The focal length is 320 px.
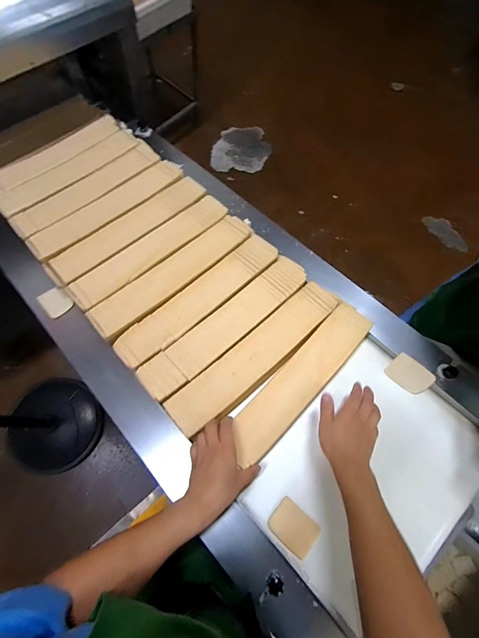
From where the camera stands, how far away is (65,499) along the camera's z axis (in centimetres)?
136.6

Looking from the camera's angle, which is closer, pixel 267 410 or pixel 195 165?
pixel 267 410

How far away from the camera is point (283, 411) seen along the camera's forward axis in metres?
0.544

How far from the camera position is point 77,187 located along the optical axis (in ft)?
2.583

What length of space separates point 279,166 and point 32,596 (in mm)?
2333

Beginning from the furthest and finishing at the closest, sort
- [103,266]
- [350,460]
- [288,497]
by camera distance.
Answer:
[103,266]
[288,497]
[350,460]

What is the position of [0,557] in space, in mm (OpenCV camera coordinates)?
(-942, 940, 1267)

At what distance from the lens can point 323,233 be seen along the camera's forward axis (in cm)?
193.4

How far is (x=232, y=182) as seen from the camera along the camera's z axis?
2013 mm

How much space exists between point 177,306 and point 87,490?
1187 mm

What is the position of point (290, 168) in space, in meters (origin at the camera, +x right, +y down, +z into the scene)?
(0.350, -1.037, 2.212)

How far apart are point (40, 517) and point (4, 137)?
1.410m

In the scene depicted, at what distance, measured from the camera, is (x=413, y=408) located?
63.4 cm

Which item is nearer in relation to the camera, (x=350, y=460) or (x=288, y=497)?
(x=350, y=460)

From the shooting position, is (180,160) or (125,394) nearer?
(125,394)

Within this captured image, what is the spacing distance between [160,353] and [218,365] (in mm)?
112

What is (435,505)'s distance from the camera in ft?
1.808

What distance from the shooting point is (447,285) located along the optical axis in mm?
796

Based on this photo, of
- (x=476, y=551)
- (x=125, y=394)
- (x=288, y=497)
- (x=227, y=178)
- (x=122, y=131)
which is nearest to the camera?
(x=288, y=497)

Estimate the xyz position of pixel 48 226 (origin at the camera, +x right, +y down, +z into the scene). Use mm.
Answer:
(-436, -213, 734)

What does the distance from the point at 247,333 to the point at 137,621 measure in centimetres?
42.1

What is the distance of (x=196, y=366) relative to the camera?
0.585 m

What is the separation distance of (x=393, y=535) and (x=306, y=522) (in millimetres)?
196
